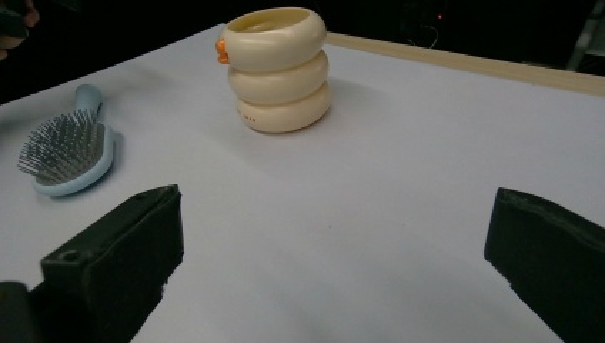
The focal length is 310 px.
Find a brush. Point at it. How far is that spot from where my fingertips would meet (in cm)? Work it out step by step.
Where the fingertips would meet: pixel (326, 189), depth ≈ 11.2 cm
Brush: pixel (67, 150), depth ≈ 30.7 cm
Forward = object depth - fingertip depth = 30.7 - 11.2 = 19.5 cm
Right of the fingertips ≈ -24.2 cm
Down from the fingertips ≈ -2.7 cm
Total distance = √(forward² + right² + down²) = √(19.5² + (-24.2)² + (-2.7)²) = 31.2 cm
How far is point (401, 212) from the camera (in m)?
0.223
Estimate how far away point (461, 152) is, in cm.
26.2
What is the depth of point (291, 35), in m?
0.262
